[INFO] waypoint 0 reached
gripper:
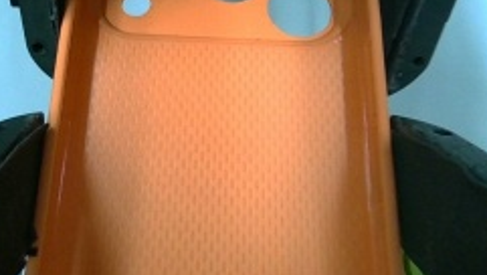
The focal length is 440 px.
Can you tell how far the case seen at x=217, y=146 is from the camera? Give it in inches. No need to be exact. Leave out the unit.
4
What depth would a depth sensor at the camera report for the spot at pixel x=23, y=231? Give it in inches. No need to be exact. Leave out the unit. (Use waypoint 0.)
3
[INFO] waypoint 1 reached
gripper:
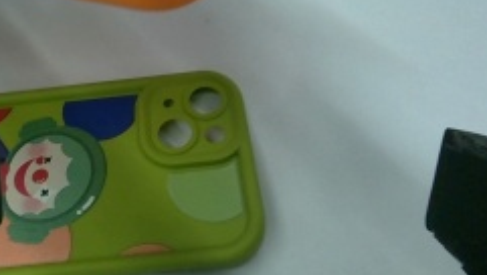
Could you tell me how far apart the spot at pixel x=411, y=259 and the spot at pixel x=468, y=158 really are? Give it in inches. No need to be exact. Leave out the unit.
3
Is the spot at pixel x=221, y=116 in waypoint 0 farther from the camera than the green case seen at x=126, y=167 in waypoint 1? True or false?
false
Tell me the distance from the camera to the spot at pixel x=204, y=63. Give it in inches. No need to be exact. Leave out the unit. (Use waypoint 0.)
4
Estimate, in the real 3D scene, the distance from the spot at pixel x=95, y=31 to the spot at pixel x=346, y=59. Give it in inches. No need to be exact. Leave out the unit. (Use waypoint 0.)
2
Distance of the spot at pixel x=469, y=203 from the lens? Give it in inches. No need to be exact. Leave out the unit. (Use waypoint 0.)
3
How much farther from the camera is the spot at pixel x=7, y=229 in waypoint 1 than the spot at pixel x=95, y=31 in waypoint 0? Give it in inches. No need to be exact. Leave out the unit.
2
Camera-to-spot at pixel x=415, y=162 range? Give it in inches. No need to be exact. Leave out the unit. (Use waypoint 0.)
3
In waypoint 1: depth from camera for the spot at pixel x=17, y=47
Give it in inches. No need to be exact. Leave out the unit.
8
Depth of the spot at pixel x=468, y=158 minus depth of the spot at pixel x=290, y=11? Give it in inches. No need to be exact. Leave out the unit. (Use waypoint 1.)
-5
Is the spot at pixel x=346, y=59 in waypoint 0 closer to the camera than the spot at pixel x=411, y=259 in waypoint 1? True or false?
true
